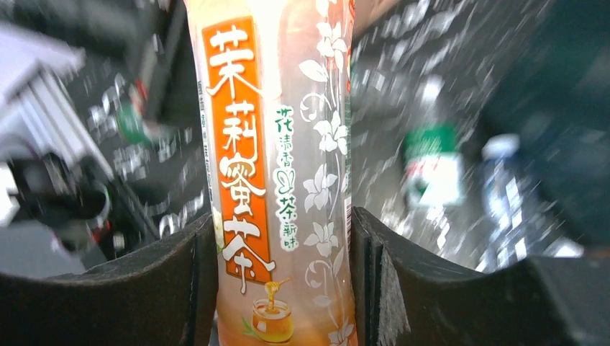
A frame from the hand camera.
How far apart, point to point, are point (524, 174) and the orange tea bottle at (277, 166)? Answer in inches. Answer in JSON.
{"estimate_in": 15.9}
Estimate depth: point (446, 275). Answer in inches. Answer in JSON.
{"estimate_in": 2.6}
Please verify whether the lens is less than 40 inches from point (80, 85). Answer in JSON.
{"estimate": true}
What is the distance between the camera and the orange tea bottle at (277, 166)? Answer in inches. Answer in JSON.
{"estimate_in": 3.6}
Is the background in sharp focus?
No, it is blurry.
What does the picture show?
A bottle with an orange label and Chinese writing is held between dark gripper fingers, with other bottles blurred behind it.
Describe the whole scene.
A bottle with an orange label, white flowers and a picture of a honey pot is held upright between two dark gripper fingers. Behind it is a blurry grey surface with a green and white labelled bottle and a clear bottle with a blue cap. Dark shapes and pale stripes fill the left side, and a large dark object sits at the right.
